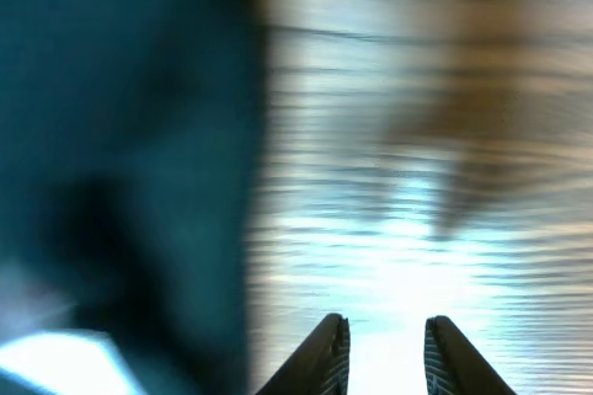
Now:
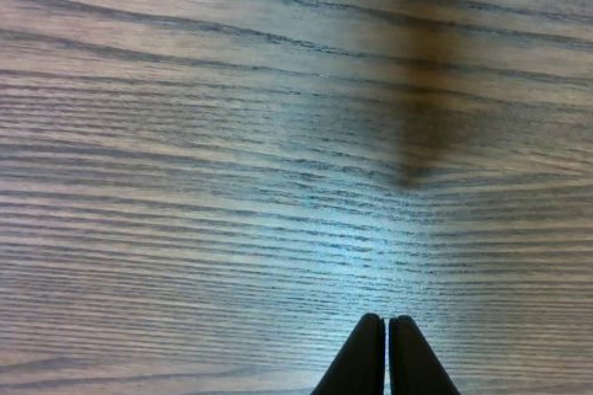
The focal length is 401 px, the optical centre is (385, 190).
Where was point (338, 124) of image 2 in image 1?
[398, 126]
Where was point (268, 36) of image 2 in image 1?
[313, 36]
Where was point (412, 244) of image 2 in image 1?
[493, 254]
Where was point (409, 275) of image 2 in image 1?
[491, 289]
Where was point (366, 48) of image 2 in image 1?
[422, 34]
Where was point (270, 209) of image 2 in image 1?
[331, 226]
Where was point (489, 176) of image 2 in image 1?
[582, 170]
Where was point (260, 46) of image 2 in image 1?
[304, 48]
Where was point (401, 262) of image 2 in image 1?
[482, 276]
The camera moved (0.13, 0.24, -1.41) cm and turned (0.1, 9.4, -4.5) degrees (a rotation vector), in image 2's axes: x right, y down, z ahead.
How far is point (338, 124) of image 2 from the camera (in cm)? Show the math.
Same point in image 1: (398, 126)
Lens distortion: small
With the camera's turn undone = (398, 126) rotated by (-0.1, -9.4, 4.5) degrees = (337, 125)
Disparity in x = 337 - 338 = -1 px, too small to triangulate
Estimated depth ≈ 11.2 cm
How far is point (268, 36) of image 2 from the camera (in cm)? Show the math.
Same point in image 1: (313, 36)
Lens distortion: small
With the camera's turn undone = (313, 36) rotated by (-0.1, -9.4, 4.5) degrees = (256, 22)
Disparity in y = 22 - 36 = -14 px
Pixels from centre = 22 - 190 = -168 px
Depth = (focal length * move down - pixels from centre * move ahead) / disparity = (401 * 0.24 - (-168) * (-1.41)) / (-14) = (96.24 - 236.88) / (-14) = -140.64 / (-14) = 10.0 cm
